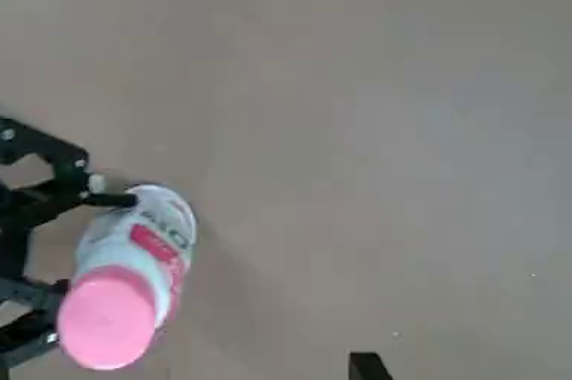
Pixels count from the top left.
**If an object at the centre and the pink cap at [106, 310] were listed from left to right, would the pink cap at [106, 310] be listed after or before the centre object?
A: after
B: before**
B: before

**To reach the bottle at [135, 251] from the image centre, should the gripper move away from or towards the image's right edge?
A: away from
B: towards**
A: away from

